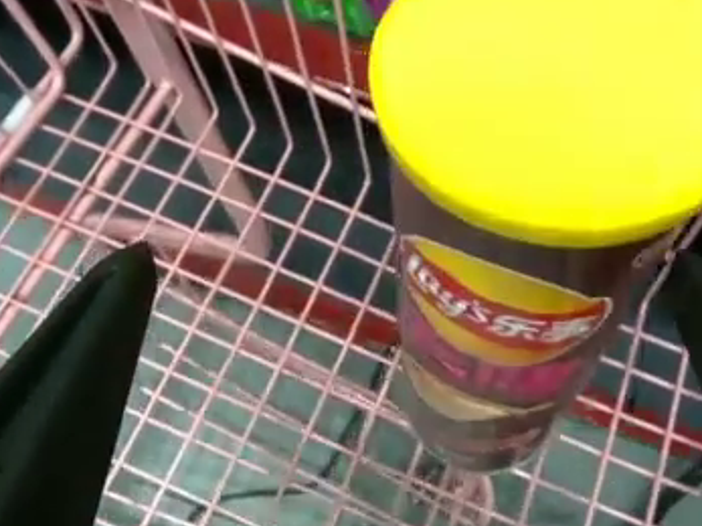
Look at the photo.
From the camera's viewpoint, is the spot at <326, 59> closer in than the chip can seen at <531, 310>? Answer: No.
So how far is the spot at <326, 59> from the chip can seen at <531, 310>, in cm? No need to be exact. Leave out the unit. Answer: 42
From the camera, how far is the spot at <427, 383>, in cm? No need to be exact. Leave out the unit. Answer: 20
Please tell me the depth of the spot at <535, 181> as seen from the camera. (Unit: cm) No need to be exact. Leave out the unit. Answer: 11
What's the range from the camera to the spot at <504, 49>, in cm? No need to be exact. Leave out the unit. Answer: 12
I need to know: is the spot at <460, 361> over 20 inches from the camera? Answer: No.
